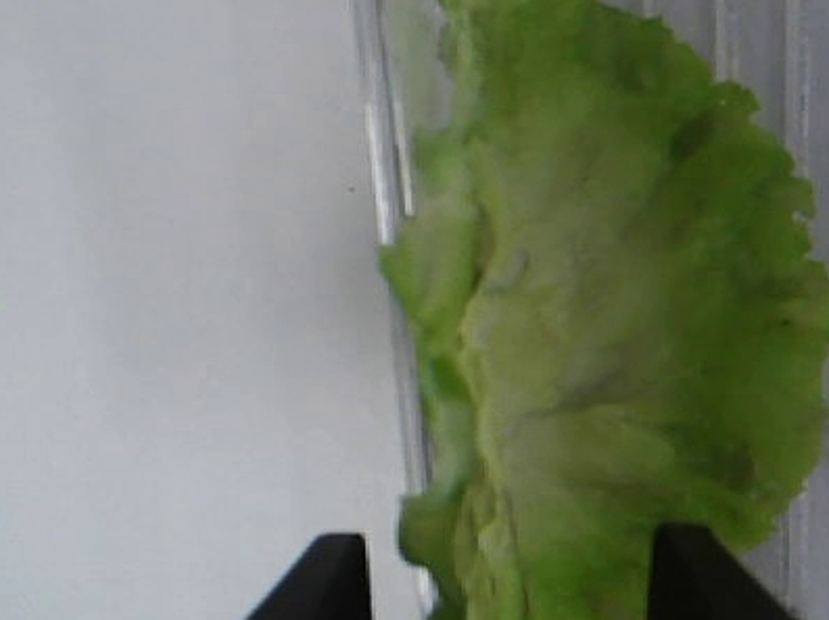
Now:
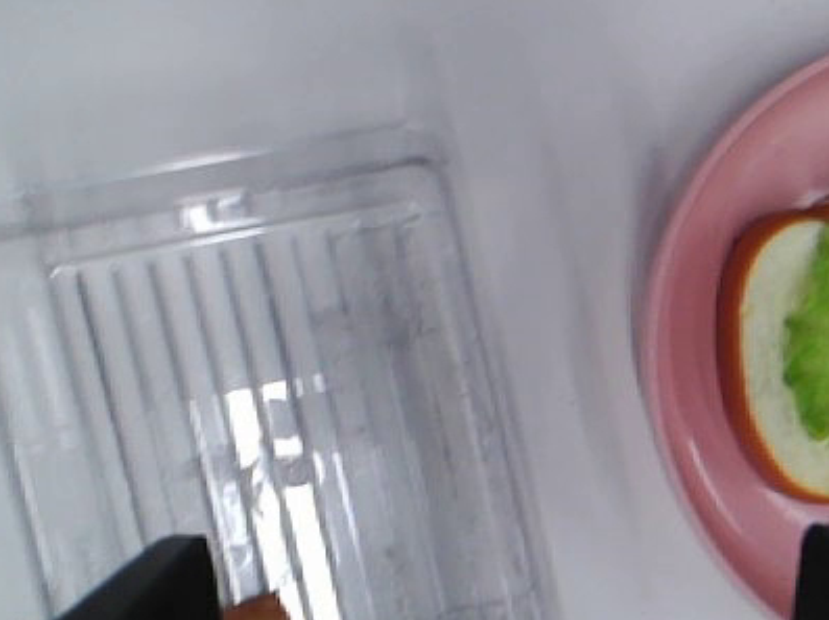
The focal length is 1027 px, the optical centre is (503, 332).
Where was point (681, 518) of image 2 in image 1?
out of view
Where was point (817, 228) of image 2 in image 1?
out of view
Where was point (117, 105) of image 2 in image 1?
out of view
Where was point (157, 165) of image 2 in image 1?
out of view
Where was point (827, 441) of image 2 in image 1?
out of view
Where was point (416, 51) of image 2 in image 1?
out of view
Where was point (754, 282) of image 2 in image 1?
out of view
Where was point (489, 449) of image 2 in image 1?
out of view
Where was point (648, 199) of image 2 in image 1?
out of view
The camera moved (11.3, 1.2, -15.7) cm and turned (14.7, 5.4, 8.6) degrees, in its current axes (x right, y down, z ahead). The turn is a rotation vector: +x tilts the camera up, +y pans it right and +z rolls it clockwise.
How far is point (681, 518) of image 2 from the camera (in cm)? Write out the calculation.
Match in image 1: out of view, so can't triangulate
Estimated depth ~ 34.6 cm
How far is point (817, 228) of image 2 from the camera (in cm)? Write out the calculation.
Match in image 1: out of view, so can't triangulate
Estimated depth ~ 32.4 cm
